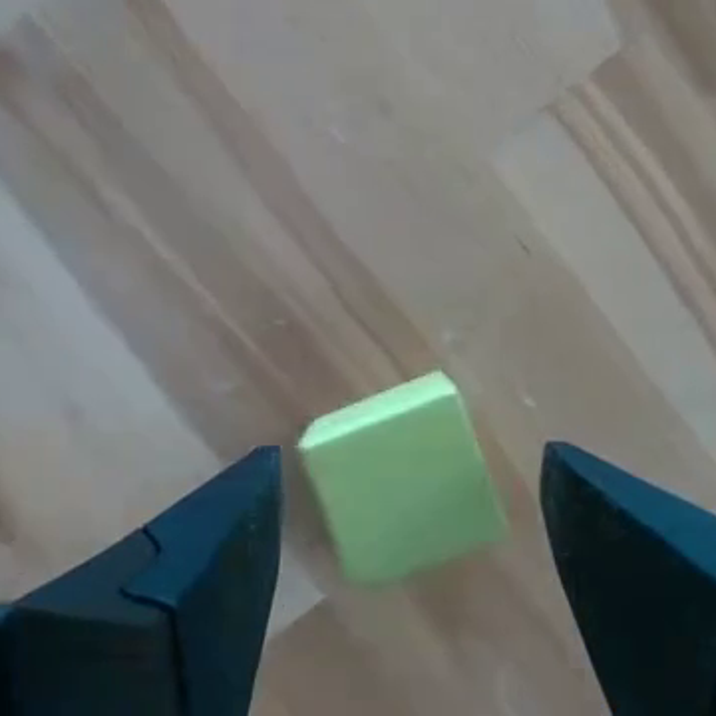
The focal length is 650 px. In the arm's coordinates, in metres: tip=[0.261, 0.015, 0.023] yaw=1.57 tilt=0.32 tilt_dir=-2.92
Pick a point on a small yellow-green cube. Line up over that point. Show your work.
Small yellow-green cube: at (396, 480)
Going straight down, the gripper lands at: (418, 462)
Error right in the image ≈ -0.004 m
Error up in the image ≈ -0.003 m
Image right, in the arm's axes = (cos(yaw), sin(yaw)) = (cos(1.57), sin(1.57)) = (0.001, 1.000)
Image up, in the arm's axes = (-sin(yaw), cos(yaw)) = (-1.000, 0.001)
Move = error right * image right + error up * image up = -0.004 * (0.001, 1.000) + (-0.003) * (-1.000, 0.001) = (0.003, -0.004) m
Target = tip + move = (0.261, 0.015) + (0.003, -0.004) = (0.264, 0.011) m
Length of the move = sqrt(0.003^2 + (-0.004)^2) = 0.005 m
Lined up already (within 0.02 m)? 0.005 < 0.02, so yes
